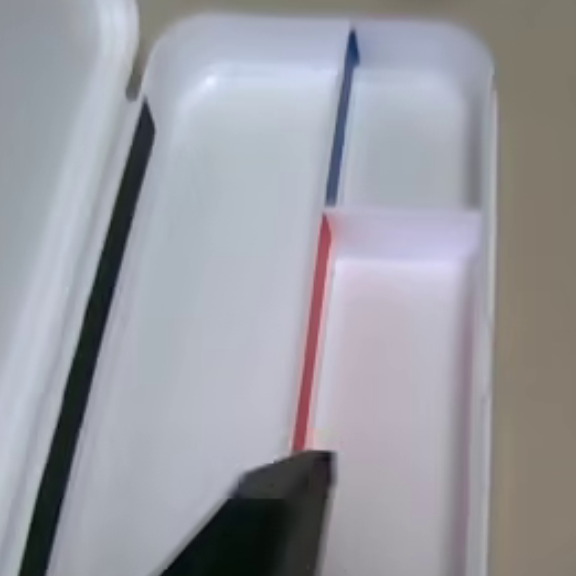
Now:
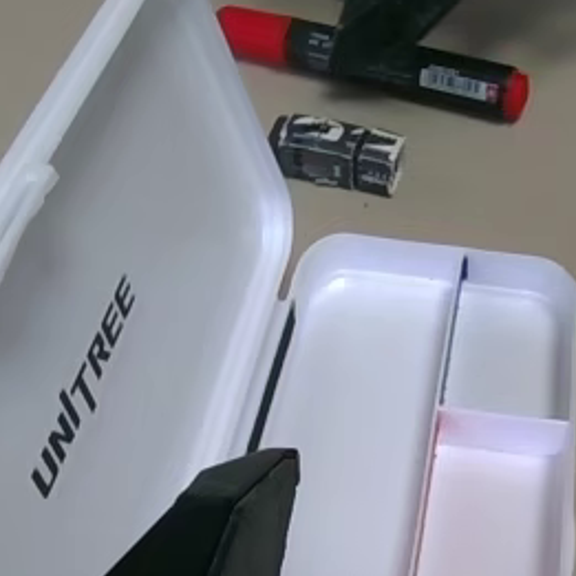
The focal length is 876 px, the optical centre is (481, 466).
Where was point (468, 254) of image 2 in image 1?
[357, 27]
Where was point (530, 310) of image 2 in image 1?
[437, 90]
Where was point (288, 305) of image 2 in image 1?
[139, 106]
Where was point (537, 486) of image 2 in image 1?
[449, 294]
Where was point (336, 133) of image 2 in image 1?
out of view
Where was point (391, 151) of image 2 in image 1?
out of view
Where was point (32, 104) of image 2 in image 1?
out of view
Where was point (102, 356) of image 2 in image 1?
out of view
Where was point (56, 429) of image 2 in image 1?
out of view
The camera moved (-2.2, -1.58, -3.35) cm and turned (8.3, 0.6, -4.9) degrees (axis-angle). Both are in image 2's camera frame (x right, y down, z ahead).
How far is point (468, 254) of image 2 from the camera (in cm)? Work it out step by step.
Same point in image 1: (357, 27)
Lens distortion: small
Without the rotation = (357, 27) rotated by (-8.3, -0.6, 4.9) degrees = (386, 167)
Parallax in y = 167 - 254 = -87 px
Pixels from centre = 167 - 466 = -299 px
Depth = (focal length * move down - pixels from centre * move ahead) / parallax = (876 * (-1.58) - (-299) * (-3.35)) / (-87) = (-1384.08 - 1001.65) / (-87) = -2385.73 / (-87) = 27.4 cm
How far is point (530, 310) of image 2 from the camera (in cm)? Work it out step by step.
Same point in image 1: (437, 90)
Lens distortion: small
Without the rotation = (437, 90) rotated by (-8.3, -0.6, 4.9) degrees = (456, 230)
Parallax in y = 230 - 310 = -80 px
Pixels from centre = 230 - 466 = -236 px
Depth = (focal length * move down - pixels from centre * move ahead) / parallax = (876 * (-1.58) - (-236) * (-3.35)) / (-80) = (-1384.08 - 790.6) / (-80) = -2174.68 / (-80) = 27.2 cm
